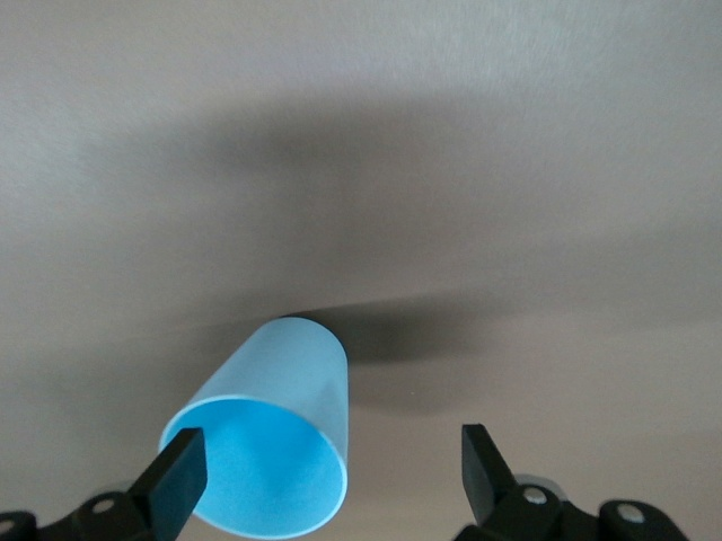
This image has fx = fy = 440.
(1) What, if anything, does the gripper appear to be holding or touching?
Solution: Possibly the blue cup, with one finger
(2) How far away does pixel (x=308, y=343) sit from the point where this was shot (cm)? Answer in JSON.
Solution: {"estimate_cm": 21.2}
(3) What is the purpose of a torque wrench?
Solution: A torque wrench is used to tighten a fastener to a specified torque.
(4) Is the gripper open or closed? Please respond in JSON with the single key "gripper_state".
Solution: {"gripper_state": "open"}
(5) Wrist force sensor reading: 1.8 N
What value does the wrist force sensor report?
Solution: 1.8 N
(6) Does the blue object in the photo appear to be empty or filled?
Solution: The blue object appears to be empty.
